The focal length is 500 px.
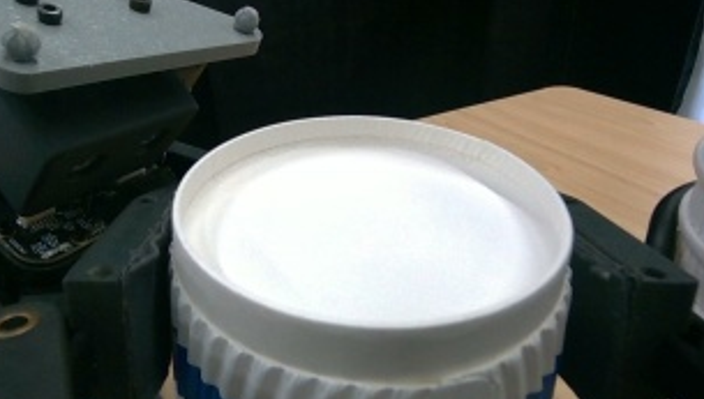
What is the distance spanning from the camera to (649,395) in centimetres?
7.6

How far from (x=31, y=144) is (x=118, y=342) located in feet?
0.189

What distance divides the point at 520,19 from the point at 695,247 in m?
1.463

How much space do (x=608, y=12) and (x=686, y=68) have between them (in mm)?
231

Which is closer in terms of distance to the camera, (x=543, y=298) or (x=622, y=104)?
(x=543, y=298)

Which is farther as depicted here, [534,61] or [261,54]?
[534,61]

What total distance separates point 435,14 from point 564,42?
0.395m

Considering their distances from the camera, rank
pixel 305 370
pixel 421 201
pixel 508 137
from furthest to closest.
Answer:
pixel 508 137
pixel 421 201
pixel 305 370

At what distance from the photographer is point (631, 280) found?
7.2cm

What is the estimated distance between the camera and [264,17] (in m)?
1.151

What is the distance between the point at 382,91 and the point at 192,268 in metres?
1.357

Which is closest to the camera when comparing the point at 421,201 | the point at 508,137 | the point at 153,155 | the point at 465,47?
the point at 421,201

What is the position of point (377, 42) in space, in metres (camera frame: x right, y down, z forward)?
(0.063, -0.409, 1.307)

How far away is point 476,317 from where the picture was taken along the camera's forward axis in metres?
0.058

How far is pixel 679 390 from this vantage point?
0.232 feet

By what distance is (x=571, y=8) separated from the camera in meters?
1.407

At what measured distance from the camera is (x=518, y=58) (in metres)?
1.488

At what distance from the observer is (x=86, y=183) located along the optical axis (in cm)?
12.0

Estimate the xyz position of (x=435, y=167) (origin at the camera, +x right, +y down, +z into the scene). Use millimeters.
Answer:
(15, -6, 96)

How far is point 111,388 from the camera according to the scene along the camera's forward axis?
0.066 m

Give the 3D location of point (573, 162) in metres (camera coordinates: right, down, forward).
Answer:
(0.195, -0.033, 0.461)

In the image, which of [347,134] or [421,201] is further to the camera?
[347,134]
